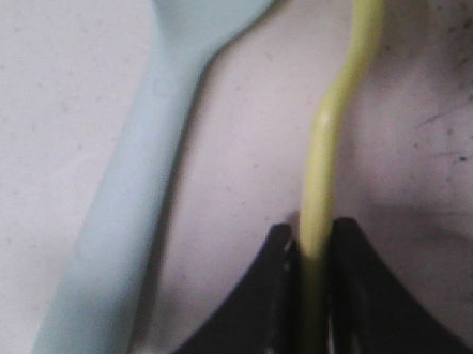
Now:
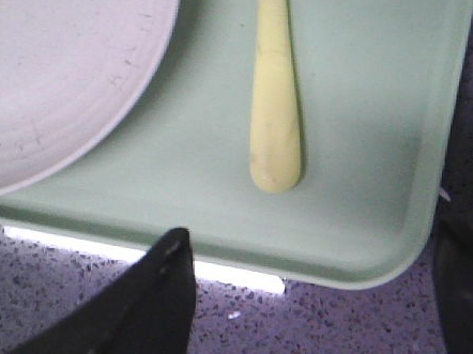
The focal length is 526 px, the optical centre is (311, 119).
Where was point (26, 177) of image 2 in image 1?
out of view
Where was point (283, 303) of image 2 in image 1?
out of view
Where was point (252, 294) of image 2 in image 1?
out of view
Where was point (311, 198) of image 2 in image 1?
out of view
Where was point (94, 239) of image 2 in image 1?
out of view
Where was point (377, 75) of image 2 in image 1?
out of view
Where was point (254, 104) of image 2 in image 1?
out of view
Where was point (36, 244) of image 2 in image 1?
out of view
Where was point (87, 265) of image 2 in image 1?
out of view
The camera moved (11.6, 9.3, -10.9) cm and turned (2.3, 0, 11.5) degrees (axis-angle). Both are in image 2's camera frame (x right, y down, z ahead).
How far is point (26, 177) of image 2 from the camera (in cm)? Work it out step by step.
Match in image 1: out of view, so can't triangulate
Estimated depth ≈ 20.7 cm
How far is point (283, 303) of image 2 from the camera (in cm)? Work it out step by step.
Match in image 1: out of view, so can't triangulate
Estimated depth ≈ 23.6 cm
